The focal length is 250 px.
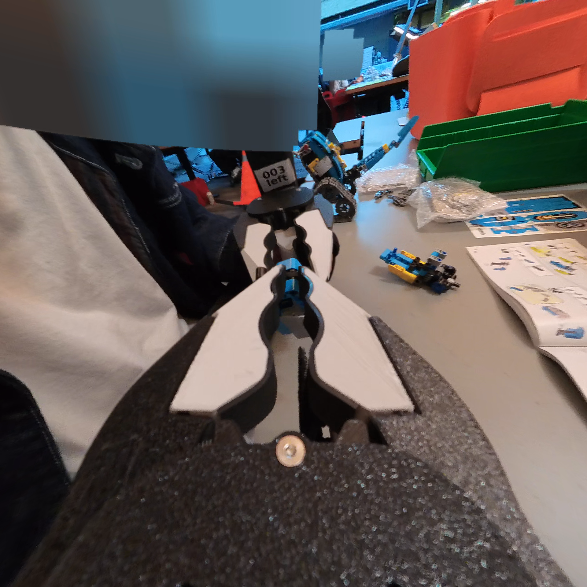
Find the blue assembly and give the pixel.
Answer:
(290, 282)

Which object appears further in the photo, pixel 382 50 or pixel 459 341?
pixel 382 50

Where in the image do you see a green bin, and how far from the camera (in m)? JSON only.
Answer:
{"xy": [508, 152], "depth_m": 0.435}

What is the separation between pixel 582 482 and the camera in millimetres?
162

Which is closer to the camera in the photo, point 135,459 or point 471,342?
point 135,459

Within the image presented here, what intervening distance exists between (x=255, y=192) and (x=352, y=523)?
283.0 cm

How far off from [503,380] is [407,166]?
1.827 ft

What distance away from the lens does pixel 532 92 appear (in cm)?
53.7

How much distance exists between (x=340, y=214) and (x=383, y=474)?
0.513m

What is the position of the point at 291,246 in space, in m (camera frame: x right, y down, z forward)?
(-0.002, -0.048, 0.253)

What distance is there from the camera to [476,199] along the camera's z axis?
0.398 meters

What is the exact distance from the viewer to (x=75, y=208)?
0.733ft

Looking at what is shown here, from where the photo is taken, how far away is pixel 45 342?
0.184 m

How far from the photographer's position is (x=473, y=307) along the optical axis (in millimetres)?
287

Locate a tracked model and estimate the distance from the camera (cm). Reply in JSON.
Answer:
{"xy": [330, 178], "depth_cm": 49.5}

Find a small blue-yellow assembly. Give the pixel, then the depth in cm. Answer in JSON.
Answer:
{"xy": [419, 270], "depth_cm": 33.1}

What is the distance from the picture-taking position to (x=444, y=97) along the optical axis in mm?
609

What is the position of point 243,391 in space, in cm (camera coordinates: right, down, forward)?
(-1.4, 2.7, 6.8)

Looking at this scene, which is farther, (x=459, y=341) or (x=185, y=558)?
(x=459, y=341)

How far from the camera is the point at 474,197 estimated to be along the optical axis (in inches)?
15.72

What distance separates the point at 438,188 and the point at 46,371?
22.61 inches
